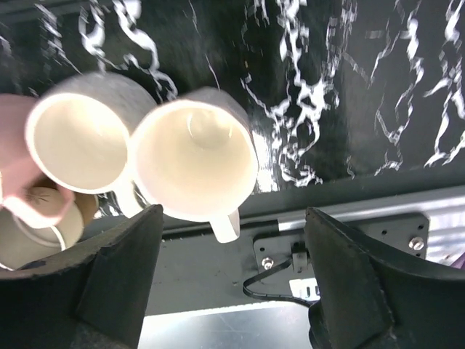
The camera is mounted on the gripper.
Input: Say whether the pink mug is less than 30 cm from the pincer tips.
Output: Yes
